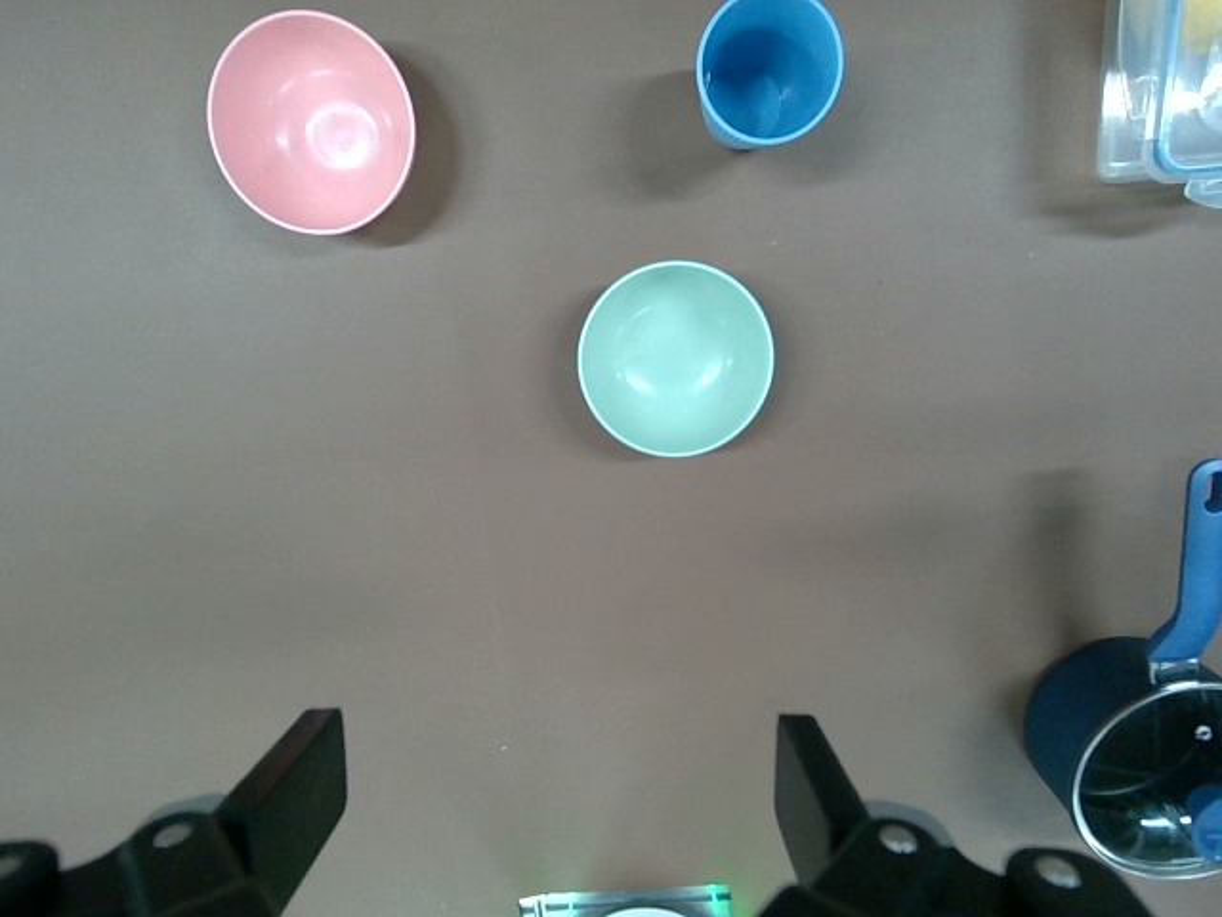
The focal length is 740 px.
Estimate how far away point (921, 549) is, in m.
0.599
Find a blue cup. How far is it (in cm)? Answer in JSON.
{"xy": [770, 58], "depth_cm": 49.0}
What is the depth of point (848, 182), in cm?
53.4
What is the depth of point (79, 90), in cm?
52.5
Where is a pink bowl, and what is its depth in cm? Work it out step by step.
Position in the image: (312, 119)
Edges: (209, 122), (413, 122)
Apparent span = 413 - 209 = 204 px
True span ≈ 13.4 cm
Distance = focal length · true span / apparent span = 740 · 13.4 / 204 = 48.6 cm
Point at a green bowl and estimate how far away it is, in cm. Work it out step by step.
Position in the image: (676, 339)
Edges: (579, 359), (772, 359)
Apparent span = 772 - 579 = 193 px
True span ≈ 13.8 cm
Distance = focal length · true span / apparent span = 740 · 13.8 / 193 = 52.9 cm
